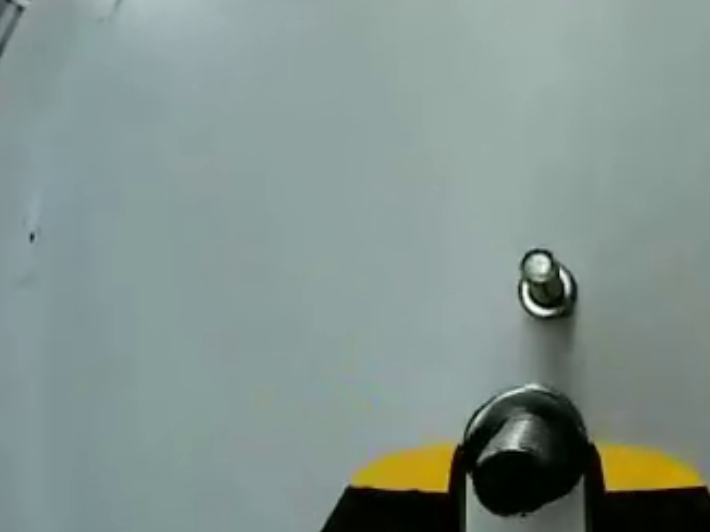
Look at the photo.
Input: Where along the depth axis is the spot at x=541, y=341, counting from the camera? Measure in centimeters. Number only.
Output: 15.5
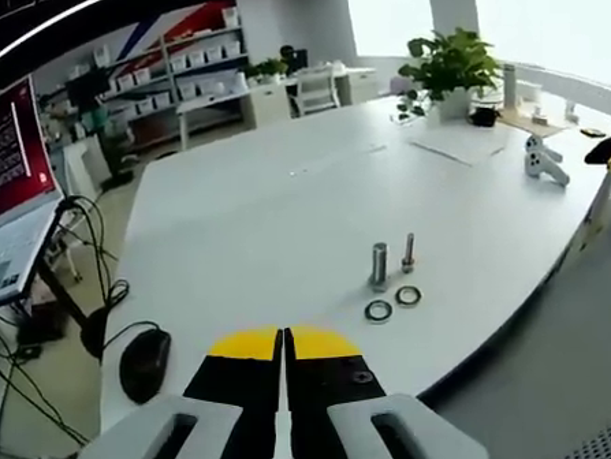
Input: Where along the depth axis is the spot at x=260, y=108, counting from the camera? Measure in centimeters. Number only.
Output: 292.8
